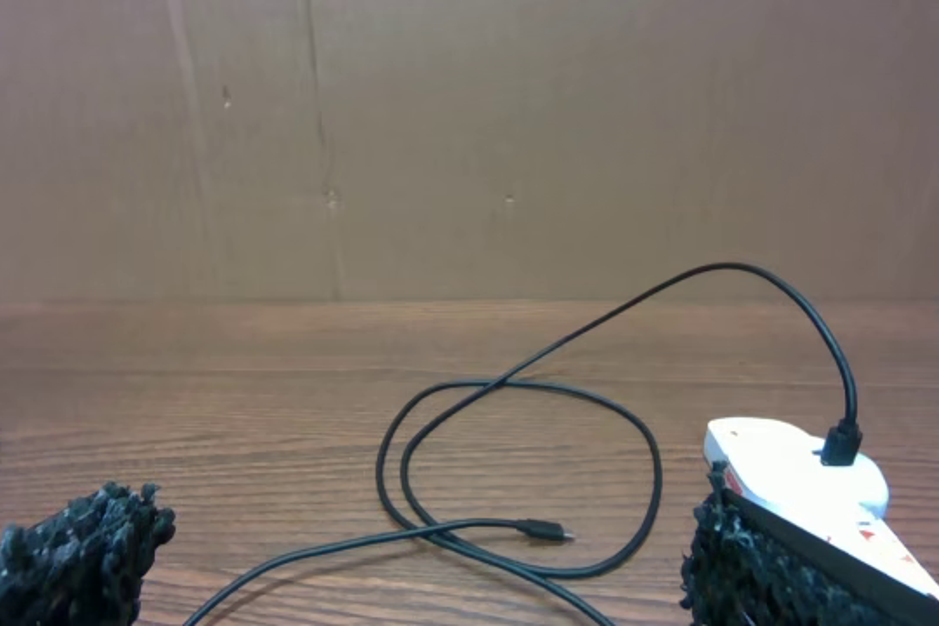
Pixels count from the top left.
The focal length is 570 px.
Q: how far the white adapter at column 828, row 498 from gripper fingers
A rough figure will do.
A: around 27 cm
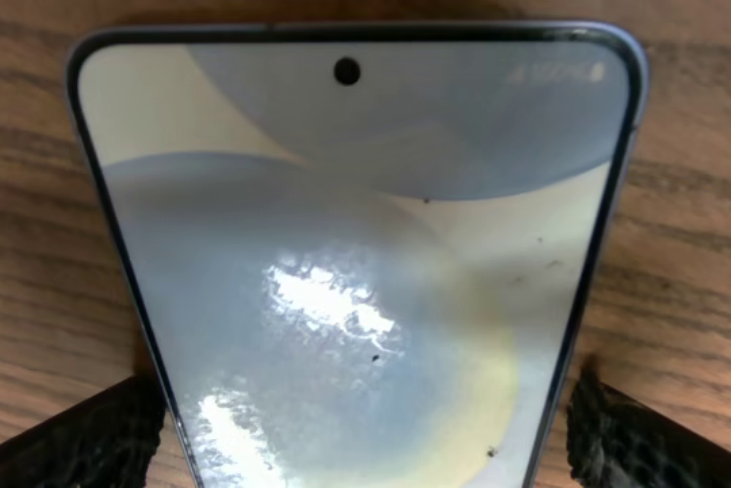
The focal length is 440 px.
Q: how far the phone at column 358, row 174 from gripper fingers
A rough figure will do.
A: around 5 cm
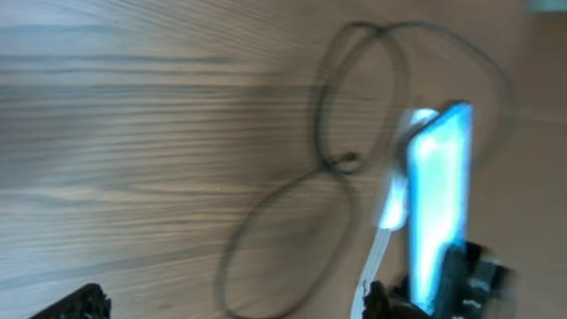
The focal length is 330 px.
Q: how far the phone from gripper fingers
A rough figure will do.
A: around 18 cm
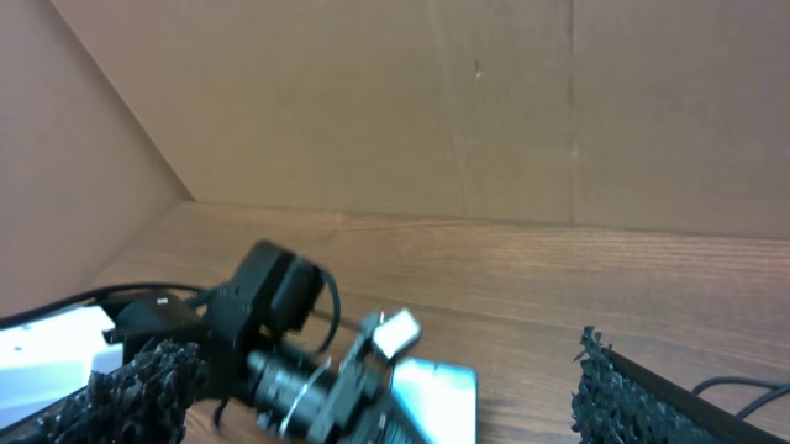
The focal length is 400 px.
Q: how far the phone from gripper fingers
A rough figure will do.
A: around 25 cm
